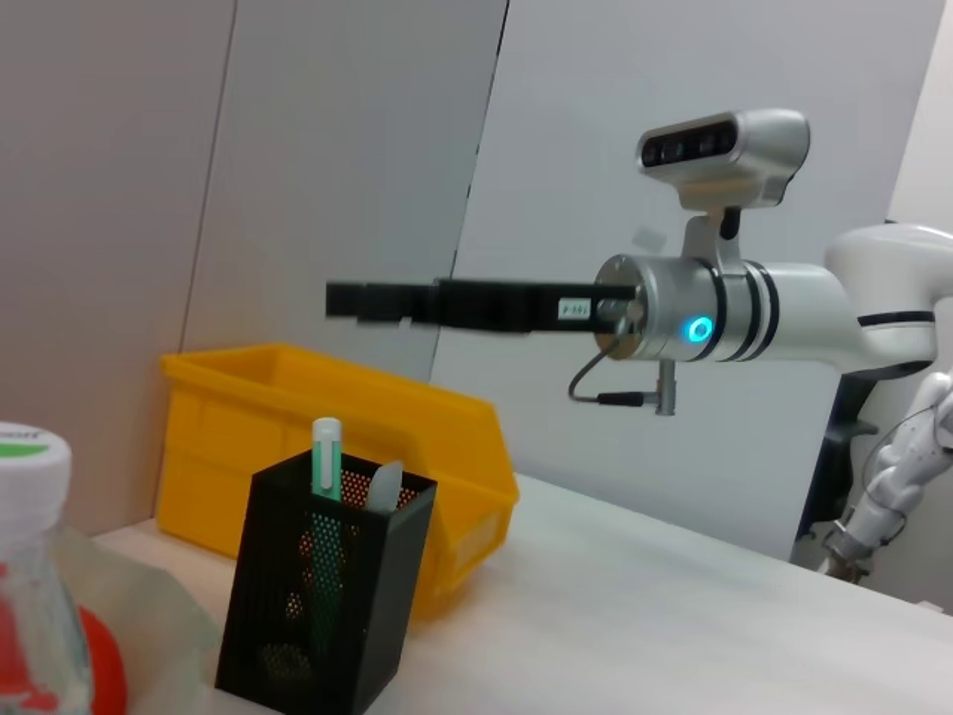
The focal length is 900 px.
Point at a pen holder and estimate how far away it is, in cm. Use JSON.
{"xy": [325, 572], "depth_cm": 42.5}
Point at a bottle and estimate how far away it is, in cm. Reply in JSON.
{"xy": [45, 659], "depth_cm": 20.6}
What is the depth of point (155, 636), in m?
0.408
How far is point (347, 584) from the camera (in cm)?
42.3
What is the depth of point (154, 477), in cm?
62.6
